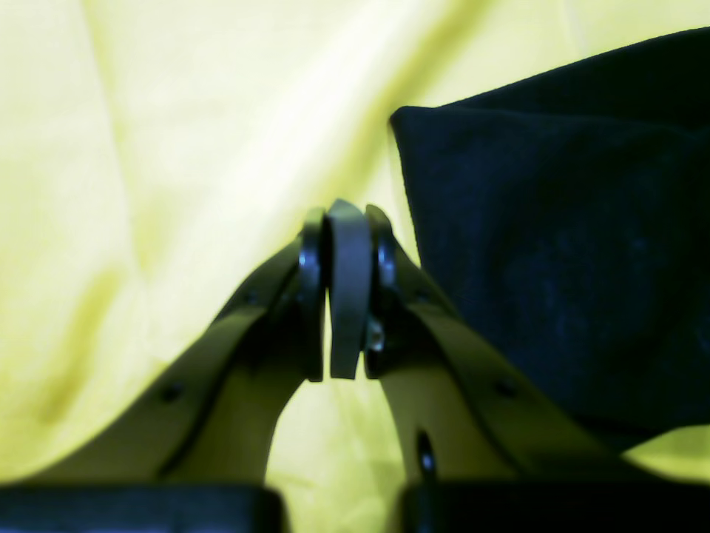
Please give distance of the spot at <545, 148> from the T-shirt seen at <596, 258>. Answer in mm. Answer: 57 millimeters.
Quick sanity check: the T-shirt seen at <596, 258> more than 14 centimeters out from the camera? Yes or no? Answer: Yes.
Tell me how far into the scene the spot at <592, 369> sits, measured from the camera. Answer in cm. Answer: 18.8 centimeters.
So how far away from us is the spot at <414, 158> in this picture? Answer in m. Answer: 0.186 meters.
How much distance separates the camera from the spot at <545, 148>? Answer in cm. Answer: 19.1 centimeters.
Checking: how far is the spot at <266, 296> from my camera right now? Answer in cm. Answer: 8.7 centimeters.
